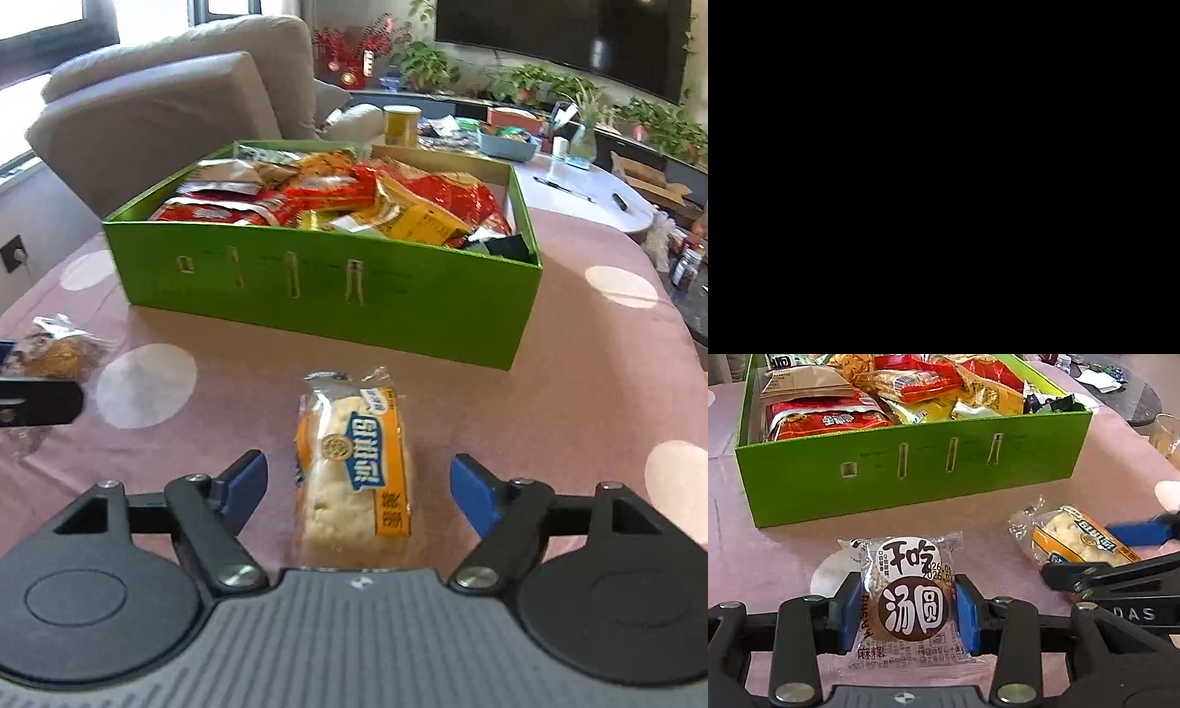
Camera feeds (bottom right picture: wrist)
Grasp planning: width of the brown label at pixel (907,601), in metres? Just the number.
=> 0.025
